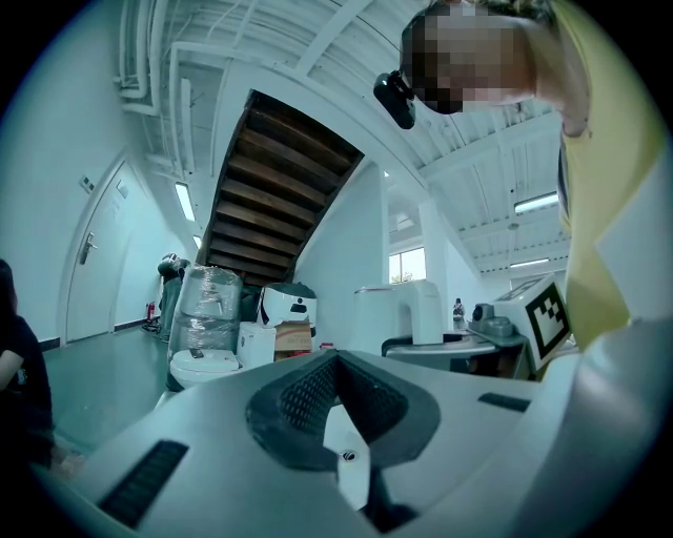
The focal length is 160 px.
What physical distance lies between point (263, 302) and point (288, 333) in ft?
1.724

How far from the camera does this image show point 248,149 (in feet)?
4.111

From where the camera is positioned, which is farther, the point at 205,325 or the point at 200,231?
the point at 200,231

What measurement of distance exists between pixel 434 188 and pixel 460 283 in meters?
2.715

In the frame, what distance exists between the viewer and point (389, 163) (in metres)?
1.464

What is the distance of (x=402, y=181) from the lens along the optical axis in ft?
5.487

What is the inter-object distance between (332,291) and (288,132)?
169.0 centimetres

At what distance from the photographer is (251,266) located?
2330 mm

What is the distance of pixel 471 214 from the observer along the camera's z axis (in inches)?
89.66

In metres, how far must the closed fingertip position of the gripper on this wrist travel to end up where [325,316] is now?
1.624

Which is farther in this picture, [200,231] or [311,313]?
[200,231]

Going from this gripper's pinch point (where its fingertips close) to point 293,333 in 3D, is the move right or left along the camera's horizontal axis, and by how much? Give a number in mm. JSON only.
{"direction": "left", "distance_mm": 339}

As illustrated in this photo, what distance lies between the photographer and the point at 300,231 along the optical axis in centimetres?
216.7

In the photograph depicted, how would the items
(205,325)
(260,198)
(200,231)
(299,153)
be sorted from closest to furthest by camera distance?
(205,325), (299,153), (260,198), (200,231)

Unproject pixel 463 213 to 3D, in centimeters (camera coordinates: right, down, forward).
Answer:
(229.4, -102.3, 232.1)

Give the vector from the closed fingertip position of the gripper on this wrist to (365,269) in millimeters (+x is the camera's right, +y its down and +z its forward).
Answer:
(249, -61, 1254)

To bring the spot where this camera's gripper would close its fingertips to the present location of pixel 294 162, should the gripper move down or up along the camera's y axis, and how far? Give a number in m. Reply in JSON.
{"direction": "up", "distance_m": 1.177}

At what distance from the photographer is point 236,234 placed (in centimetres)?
185.2

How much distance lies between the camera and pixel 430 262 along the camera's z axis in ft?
5.669

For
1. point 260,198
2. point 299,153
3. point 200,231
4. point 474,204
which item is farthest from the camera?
point 200,231

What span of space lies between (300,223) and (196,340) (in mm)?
1772

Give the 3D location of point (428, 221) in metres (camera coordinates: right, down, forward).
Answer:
(1.201, -0.640, 1.841)

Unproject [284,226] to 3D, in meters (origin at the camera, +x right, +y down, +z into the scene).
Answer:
(-0.688, -0.590, 2.027)

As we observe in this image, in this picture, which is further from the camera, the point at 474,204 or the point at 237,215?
the point at 474,204

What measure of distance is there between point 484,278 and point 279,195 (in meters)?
5.805

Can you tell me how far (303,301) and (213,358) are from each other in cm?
90.6

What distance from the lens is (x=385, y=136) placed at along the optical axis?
1.253 meters
